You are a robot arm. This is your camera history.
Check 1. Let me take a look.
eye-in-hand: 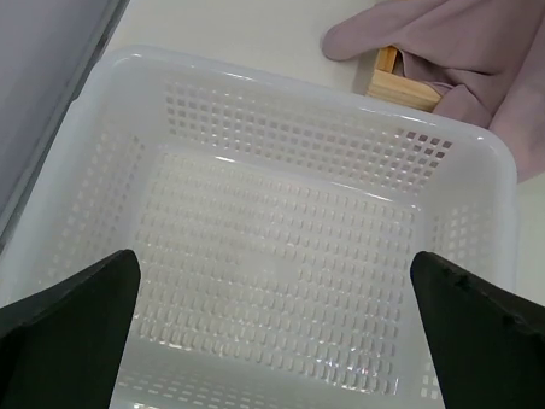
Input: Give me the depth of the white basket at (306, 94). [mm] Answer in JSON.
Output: {"value_mm": 375}
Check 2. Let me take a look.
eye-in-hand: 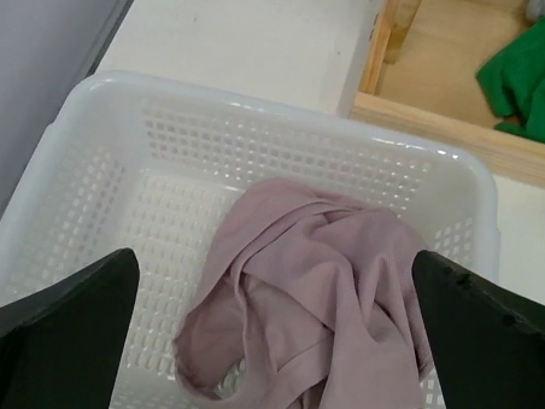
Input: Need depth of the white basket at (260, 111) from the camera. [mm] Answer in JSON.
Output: {"value_mm": 375}
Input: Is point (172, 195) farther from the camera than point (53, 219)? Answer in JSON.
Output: {"value": true}
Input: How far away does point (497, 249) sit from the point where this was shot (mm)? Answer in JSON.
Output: {"value_mm": 340}
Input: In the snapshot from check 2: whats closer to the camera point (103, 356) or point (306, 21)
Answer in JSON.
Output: {"value": "point (103, 356)"}
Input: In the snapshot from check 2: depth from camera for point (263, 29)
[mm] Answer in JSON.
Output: {"value_mm": 542}
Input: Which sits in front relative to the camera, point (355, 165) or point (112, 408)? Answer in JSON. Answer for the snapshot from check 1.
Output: {"value": "point (112, 408)"}
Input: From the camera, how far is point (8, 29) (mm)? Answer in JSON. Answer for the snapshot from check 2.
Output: {"value_mm": 426}
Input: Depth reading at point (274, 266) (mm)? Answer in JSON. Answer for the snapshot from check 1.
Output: {"value_mm": 433}
